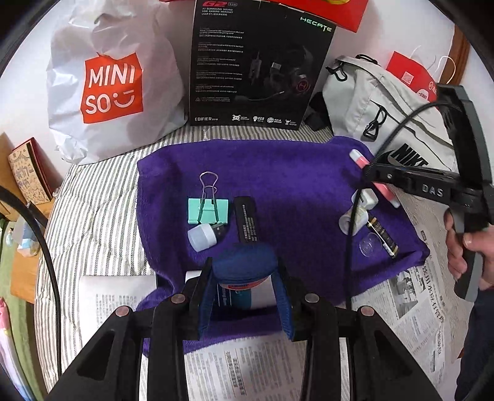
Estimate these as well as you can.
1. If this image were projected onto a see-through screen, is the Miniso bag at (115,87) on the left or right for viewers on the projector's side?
left
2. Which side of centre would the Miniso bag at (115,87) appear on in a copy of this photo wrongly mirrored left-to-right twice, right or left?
left
